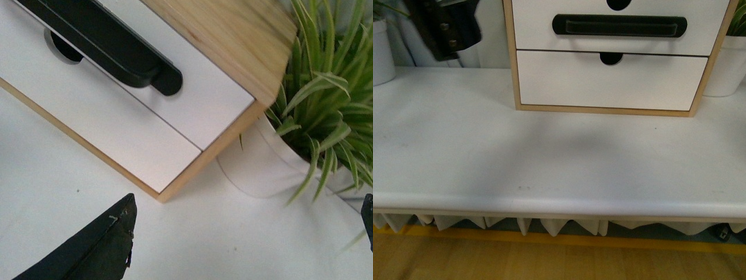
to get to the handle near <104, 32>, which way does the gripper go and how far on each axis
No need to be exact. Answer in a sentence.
Shift 10 cm to the left, 4 cm up and 15 cm forward.
